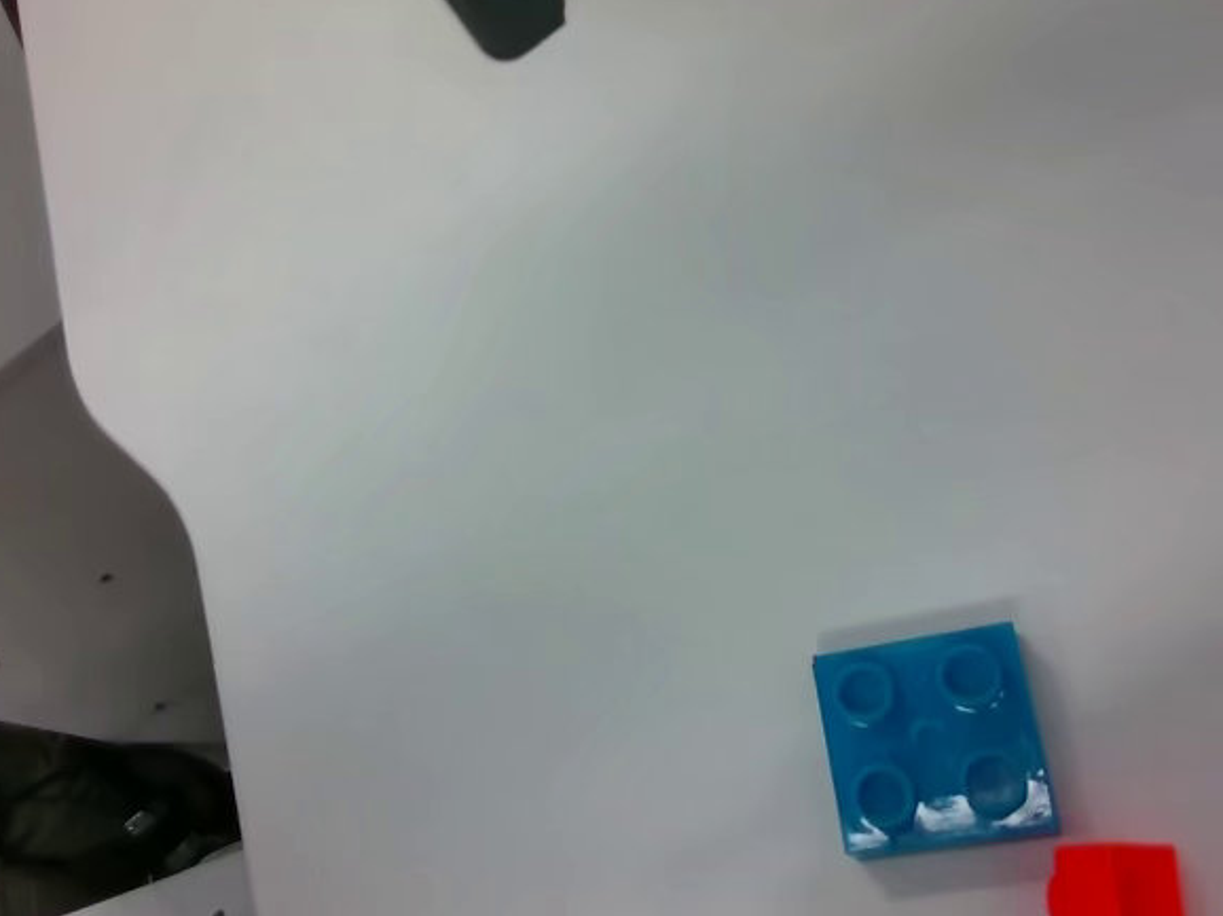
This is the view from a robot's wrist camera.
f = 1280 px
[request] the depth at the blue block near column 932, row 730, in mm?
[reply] 195 mm
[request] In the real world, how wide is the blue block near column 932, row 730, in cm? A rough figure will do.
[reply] 3 cm
